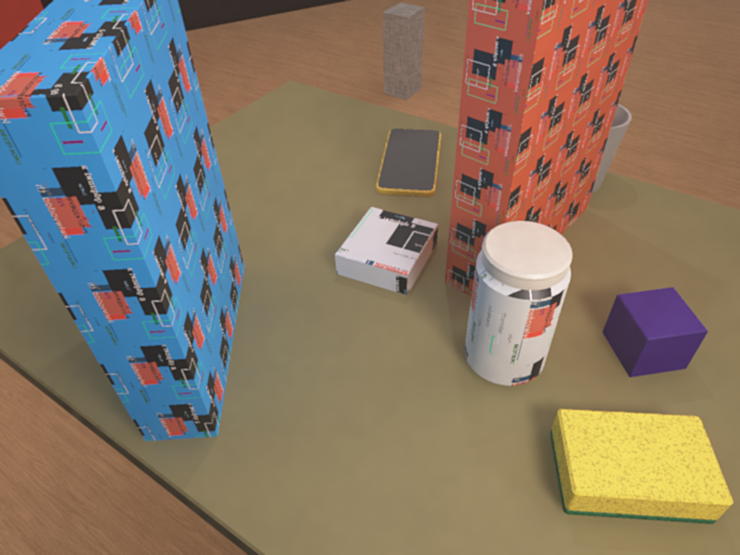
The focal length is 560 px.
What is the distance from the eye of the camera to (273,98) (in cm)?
86.6

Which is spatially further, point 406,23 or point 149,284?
point 406,23

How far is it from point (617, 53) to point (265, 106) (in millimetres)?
525

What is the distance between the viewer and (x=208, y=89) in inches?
103.89

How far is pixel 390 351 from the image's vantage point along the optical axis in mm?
498

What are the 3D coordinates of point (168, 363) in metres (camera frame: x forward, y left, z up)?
(0.375, 0.135, -0.057)

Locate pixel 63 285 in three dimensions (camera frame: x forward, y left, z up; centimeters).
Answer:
(32.1, 17.6, -0.5)

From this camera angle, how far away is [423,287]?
0.556 metres

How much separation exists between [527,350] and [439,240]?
0.206m

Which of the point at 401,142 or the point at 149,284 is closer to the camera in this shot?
the point at 149,284

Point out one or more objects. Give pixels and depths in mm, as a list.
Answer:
- sponge (637, 466): 378 mm
- phone (410, 163): 705 mm
- jar (516, 301): 394 mm
- box (387, 250): 555 mm

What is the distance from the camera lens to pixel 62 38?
0.961ft

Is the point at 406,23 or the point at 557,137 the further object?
the point at 406,23

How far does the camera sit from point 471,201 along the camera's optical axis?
0.474 meters

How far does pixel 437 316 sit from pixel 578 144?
20.5cm

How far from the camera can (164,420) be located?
421mm

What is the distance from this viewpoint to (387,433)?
43.9 cm
